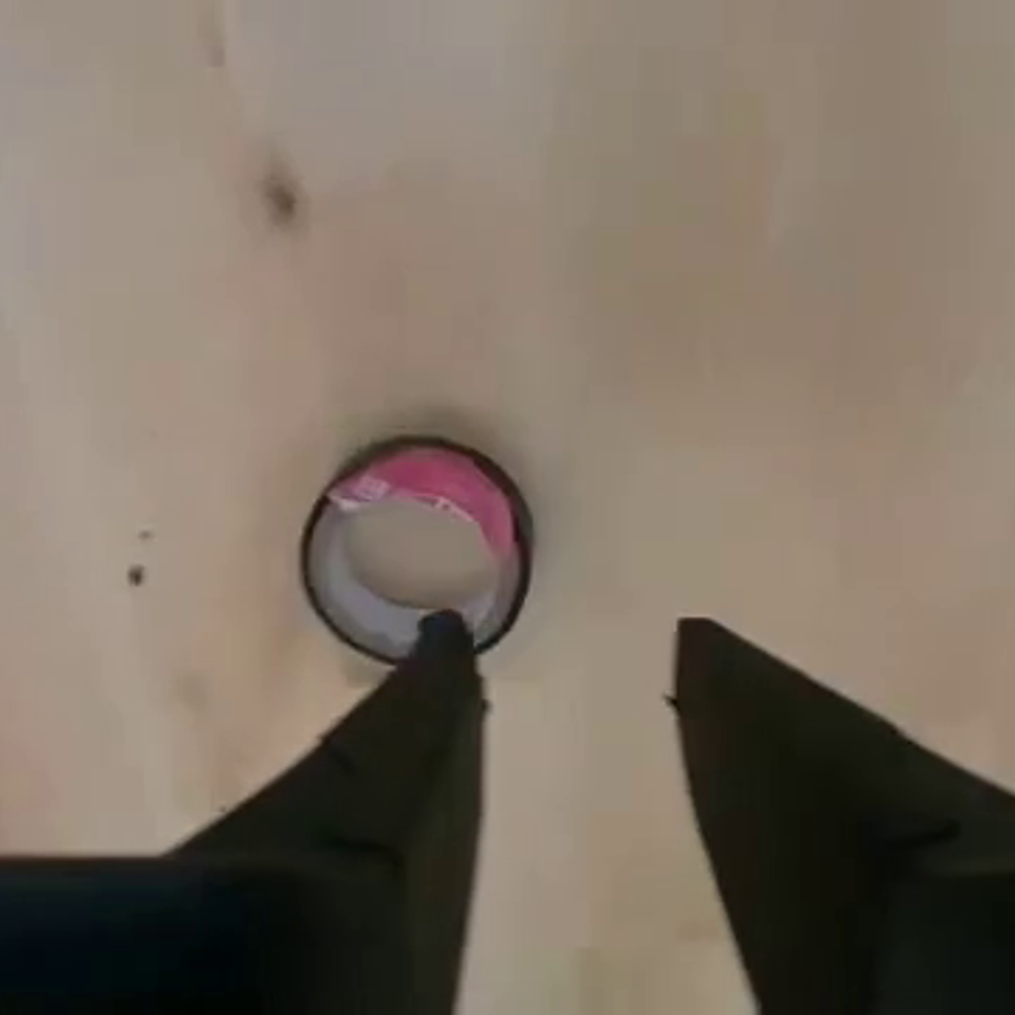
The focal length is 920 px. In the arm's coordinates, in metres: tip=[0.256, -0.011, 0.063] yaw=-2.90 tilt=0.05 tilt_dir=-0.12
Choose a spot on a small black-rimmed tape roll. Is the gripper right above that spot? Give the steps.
Small black-rimmed tape roll: at (424, 469)
Spot straight below the gripper: (574, 495)
Offset right in the picture ≈ -0.028 m
Offset up in the picture ≈ 0.007 m
Picture right, in the arm's axes = (cos(yaw), sin(yaw)) = (cos(-2.90), sin(-2.90)) = (-0.971, -0.239)
Picture up, in the arm's axes = (-sin(yaw), cos(yaw)) = (0.239, -0.971)
Move = offset right × picture right + offset up × picture up = -0.028 × (-0.971, -0.239) + 0.007 × (0.239, -0.971) = (0.029, 0.000) m
Target = tip + move = (0.256, -0.011) + (0.029, 0.000) = (0.285, -0.011) m
Length of the move = √(0.029² + 0.000²) = 0.029 m
Lined up (within 0.02 m)? 0.029 ≥ 0.02, so no
